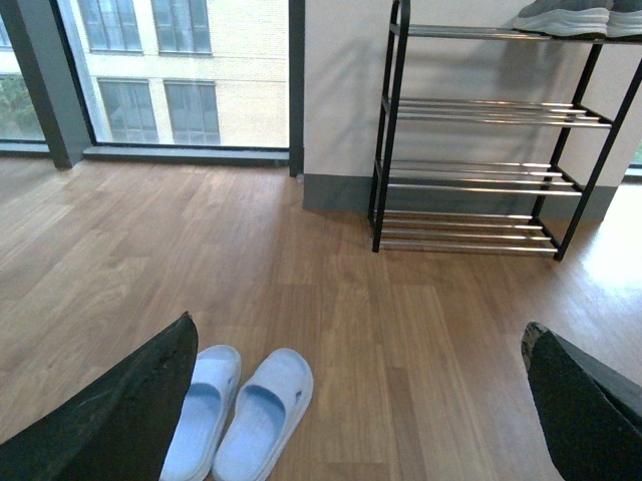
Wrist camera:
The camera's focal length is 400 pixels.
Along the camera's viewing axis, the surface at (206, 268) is 947 mm out.
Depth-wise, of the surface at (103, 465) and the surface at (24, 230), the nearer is the surface at (103, 465).
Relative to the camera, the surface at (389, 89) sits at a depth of 1033 mm.
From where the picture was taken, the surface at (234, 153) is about 1600 mm away.
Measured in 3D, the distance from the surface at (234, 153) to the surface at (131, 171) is 387 mm.
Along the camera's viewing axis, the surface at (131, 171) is 1438 mm out.
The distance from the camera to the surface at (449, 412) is 639 mm.
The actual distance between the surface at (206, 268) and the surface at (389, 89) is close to 648 mm.
